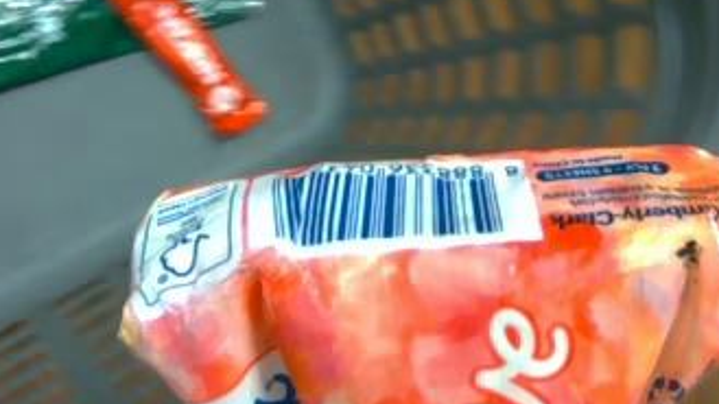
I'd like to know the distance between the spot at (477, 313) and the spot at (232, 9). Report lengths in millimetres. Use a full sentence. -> As the crow flies, the spot at (477, 313) to the spot at (232, 9) is 367 millimetres.
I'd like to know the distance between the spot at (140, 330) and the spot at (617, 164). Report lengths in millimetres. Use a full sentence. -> As the crow flies, the spot at (140, 330) to the spot at (617, 164) is 51 millimetres.
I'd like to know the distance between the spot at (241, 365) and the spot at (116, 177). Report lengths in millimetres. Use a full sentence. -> As the crow flies, the spot at (241, 365) to the spot at (116, 177) is 331 millimetres.
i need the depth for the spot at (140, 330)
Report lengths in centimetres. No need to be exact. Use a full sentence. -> The spot at (140, 330) has a depth from the camera of 7 centimetres.
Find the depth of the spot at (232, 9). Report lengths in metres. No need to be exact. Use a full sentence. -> The spot at (232, 9) appears at a camera distance of 0.40 metres.
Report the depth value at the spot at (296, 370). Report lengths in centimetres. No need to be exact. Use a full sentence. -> The camera sees the spot at (296, 370) at a depth of 7 centimetres.
